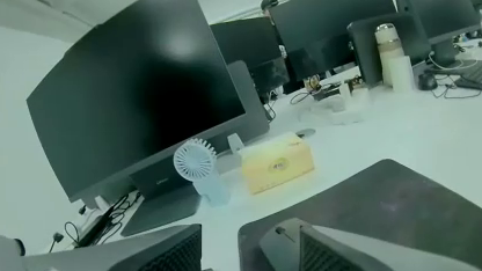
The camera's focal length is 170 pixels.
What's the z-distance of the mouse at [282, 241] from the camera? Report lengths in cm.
16.5 cm
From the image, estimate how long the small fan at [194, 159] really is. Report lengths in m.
0.124 m
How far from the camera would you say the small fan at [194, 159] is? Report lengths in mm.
284 mm
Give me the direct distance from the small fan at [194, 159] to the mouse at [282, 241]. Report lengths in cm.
18.9 cm
